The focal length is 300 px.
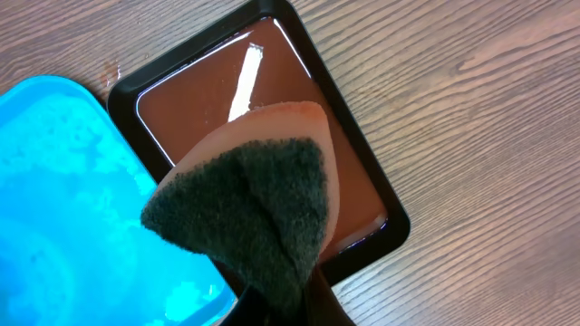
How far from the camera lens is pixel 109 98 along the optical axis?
0.833 ft

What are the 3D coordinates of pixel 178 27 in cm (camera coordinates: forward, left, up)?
(28.8, 10.8, 13.2)

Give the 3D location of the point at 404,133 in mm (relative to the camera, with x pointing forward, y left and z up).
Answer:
(319, -128, 31)

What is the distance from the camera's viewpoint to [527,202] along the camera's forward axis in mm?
341

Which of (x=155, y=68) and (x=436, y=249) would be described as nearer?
(x=155, y=68)

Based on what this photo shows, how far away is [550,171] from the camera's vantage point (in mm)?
337

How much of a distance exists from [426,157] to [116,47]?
342 millimetres

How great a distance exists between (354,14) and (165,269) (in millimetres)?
336

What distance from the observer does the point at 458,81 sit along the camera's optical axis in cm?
31.4

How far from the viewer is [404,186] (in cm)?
32.8

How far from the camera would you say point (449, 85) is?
0.314 meters

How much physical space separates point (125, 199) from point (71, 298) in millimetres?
129

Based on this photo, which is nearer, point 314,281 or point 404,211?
point 314,281

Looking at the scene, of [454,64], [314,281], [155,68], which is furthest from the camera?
[454,64]

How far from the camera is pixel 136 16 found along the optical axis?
11.15 inches

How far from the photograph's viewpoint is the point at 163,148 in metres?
0.300

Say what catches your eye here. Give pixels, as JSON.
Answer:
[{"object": "sponge", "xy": [249, 196]}, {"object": "black-rimmed red tray", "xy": [299, 100]}]

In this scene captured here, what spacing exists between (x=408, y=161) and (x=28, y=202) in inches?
15.88
